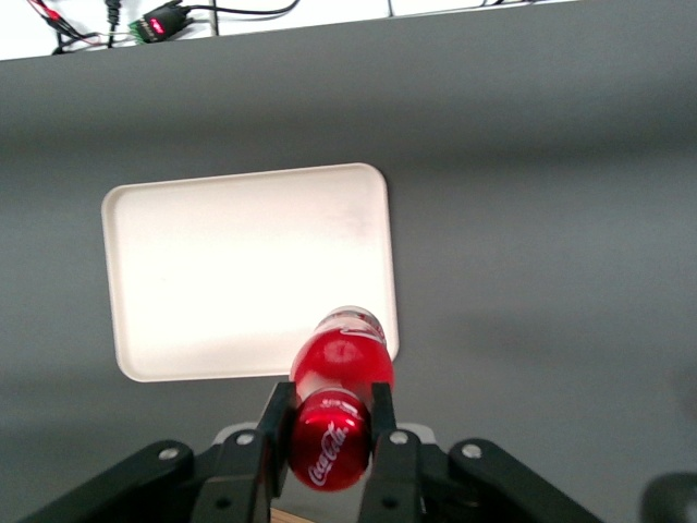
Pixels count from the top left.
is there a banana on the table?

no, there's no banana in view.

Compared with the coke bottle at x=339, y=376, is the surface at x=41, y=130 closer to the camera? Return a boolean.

false

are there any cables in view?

yes, along the top edge

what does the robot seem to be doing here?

it seems to be moving a gripped coke bottle to or from the tray.

